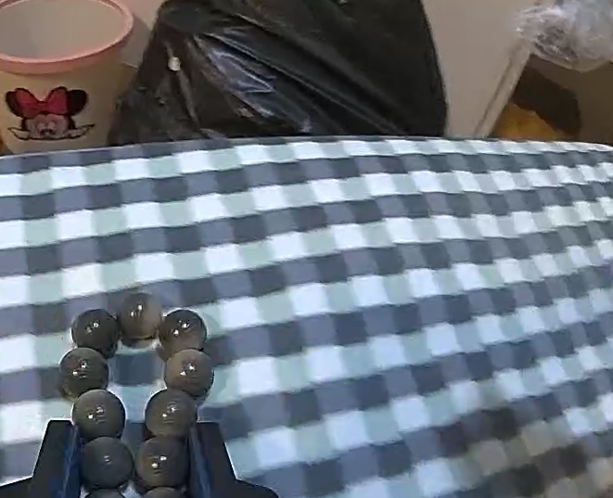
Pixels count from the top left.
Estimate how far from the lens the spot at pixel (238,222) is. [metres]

0.171m

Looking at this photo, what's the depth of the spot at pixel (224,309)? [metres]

0.151m

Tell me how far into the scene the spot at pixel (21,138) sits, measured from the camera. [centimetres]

75.5cm

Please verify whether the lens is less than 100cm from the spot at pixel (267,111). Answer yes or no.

yes

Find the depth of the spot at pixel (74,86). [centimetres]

70.7cm

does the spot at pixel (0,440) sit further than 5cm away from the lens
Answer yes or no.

yes

